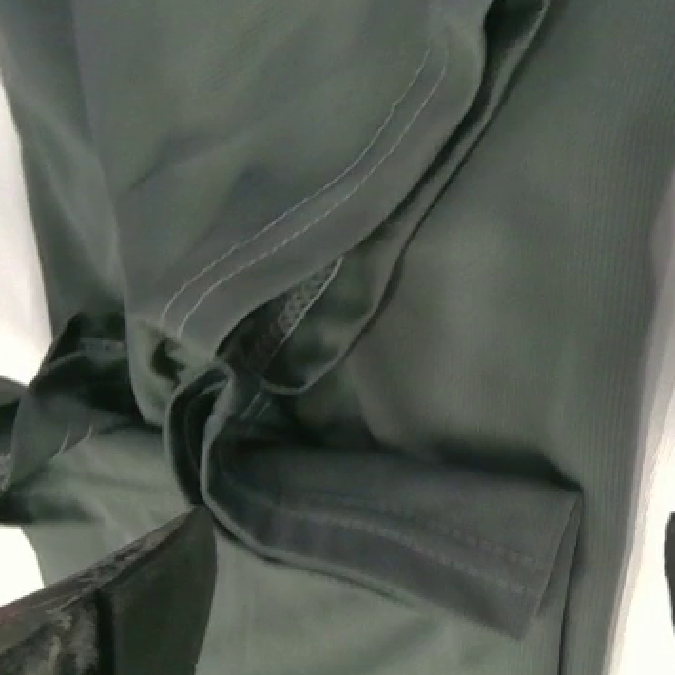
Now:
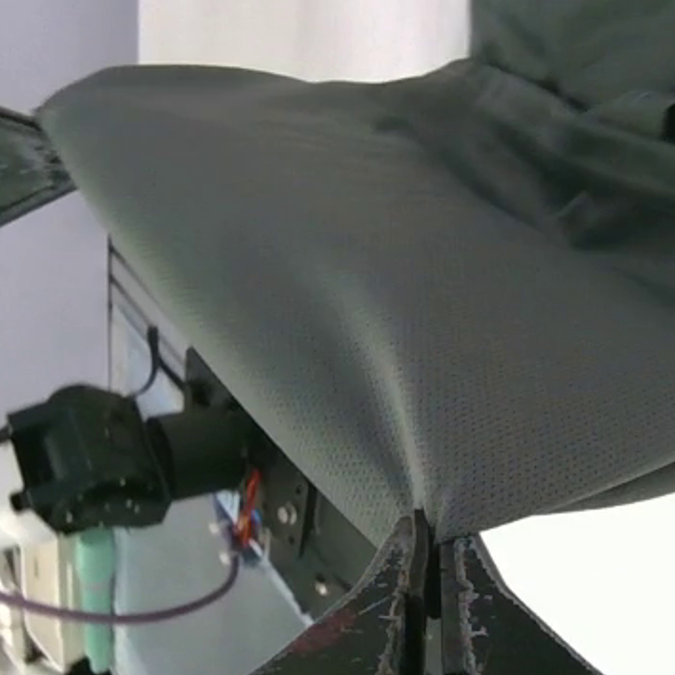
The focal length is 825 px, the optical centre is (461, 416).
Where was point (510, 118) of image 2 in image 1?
out of view
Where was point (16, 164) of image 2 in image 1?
moved
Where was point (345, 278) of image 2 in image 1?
out of view
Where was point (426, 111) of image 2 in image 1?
out of view
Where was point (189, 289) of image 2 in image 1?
out of view
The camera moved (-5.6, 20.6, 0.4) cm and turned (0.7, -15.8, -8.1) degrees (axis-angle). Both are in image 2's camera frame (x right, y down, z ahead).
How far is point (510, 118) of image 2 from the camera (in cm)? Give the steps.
Same point in image 1: out of view, so can't triangulate
Depth: about 31.3 cm
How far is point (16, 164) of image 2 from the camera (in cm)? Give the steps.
Same point in image 1: it moved, so can't triangulate
Depth: about 24.6 cm
